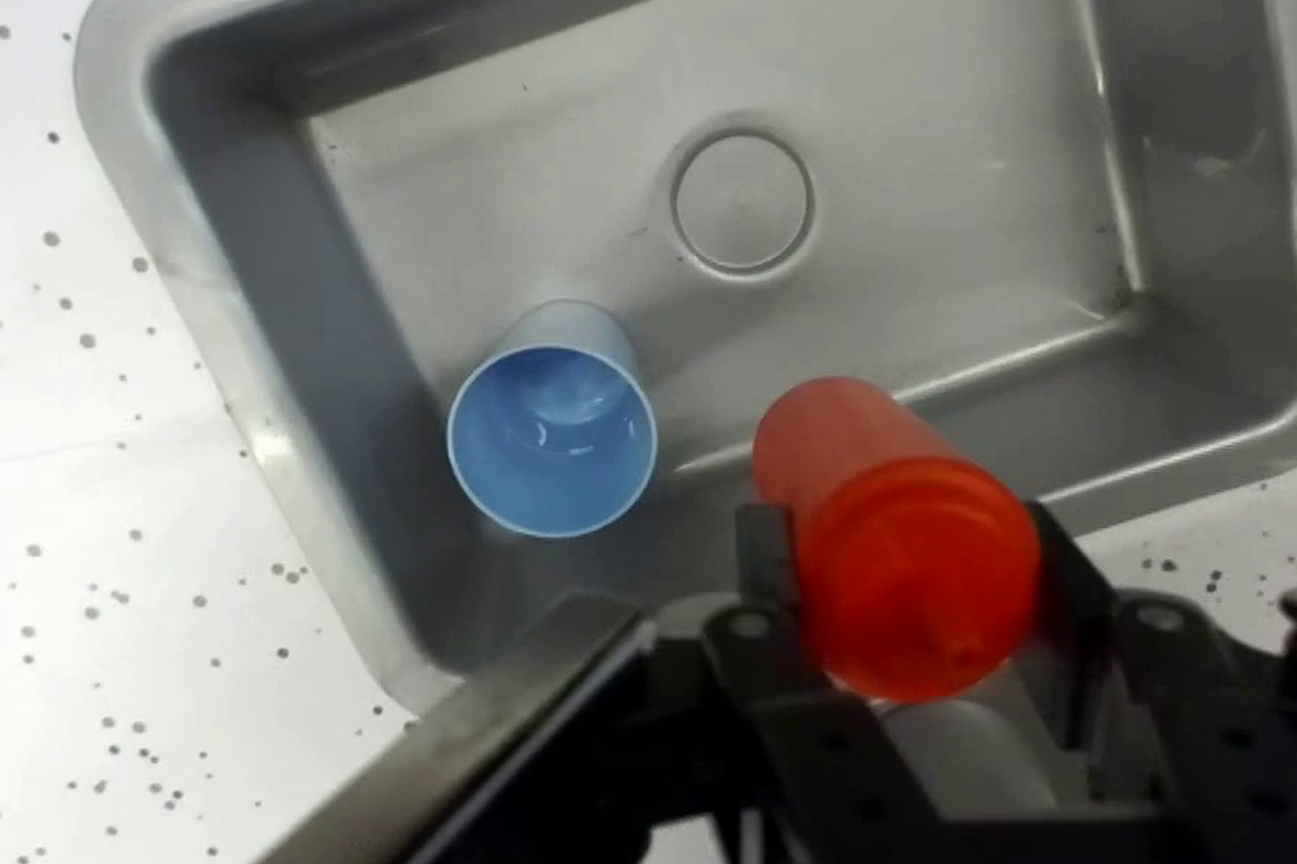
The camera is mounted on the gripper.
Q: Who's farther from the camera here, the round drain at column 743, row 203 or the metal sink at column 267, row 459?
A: the round drain
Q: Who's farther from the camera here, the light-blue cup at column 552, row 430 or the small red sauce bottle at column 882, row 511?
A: the light-blue cup
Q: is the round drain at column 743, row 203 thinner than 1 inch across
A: nope
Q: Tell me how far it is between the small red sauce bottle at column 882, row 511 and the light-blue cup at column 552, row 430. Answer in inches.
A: about 6.3 inches
